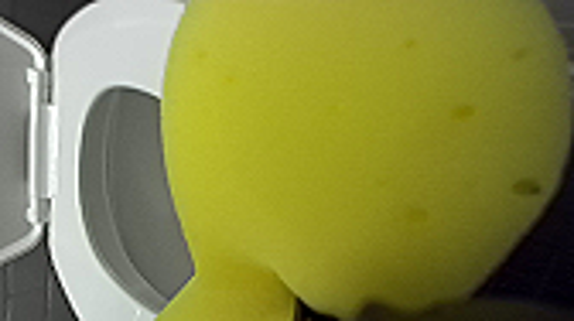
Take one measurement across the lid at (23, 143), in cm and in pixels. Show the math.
Actual span ≈ 28.8 cm
Edges: (23, 35), (23, 250)
Apparent span = 250 - 35 = 215 px
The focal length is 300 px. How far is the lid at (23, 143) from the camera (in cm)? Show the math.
Distance = focal length · actual span / apparent span = 300 · 28.8 / 215 = 40.2 cm
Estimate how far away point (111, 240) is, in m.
0.399
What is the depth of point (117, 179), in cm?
42.4
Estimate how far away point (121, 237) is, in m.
0.415
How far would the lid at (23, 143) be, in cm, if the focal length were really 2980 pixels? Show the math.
Distance = focal length · actual span / apparent span = 2980 · 28.8 / 215 = 399.2 cm
